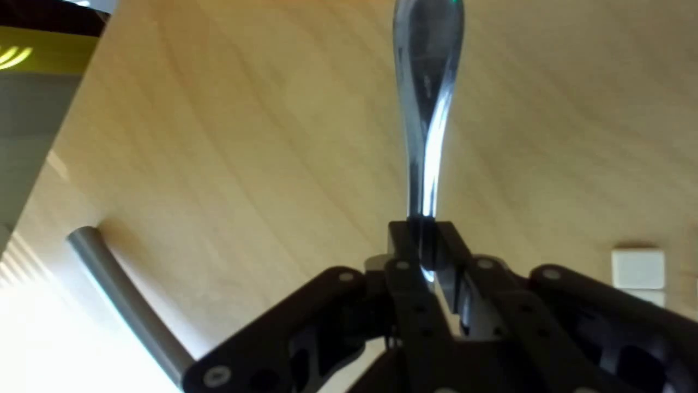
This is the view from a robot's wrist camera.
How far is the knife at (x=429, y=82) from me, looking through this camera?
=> 5.9 inches
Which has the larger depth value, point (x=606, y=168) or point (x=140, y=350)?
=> point (x=140, y=350)
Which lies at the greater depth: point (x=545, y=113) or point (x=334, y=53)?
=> point (x=334, y=53)
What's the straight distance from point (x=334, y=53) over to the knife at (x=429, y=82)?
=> 3.1 inches
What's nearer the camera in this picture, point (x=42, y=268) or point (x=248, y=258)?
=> point (x=248, y=258)
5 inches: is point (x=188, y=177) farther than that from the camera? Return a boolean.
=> true
